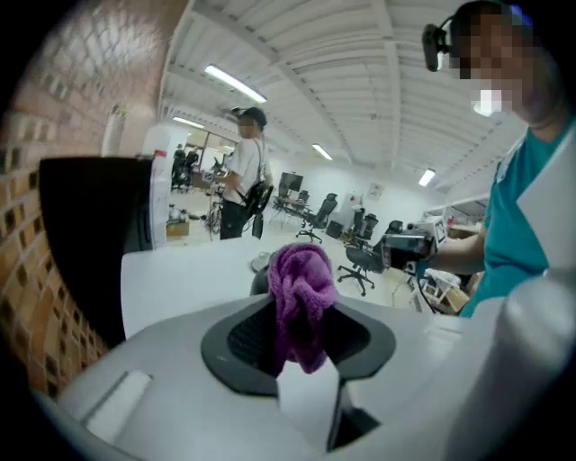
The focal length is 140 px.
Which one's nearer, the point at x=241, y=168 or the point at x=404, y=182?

The point at x=241, y=168.

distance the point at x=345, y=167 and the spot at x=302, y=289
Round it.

5.5 metres.

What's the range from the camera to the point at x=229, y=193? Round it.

1.0 metres.

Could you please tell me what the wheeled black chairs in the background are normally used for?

Sitting on at a desk

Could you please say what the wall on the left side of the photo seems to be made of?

It seems to be made of brick.

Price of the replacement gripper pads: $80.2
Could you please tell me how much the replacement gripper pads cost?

The replacement gripper pads cost $80.2.

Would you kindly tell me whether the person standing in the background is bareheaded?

No, that person is wearing a dark cap.

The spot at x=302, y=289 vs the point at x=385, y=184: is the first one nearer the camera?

Yes.

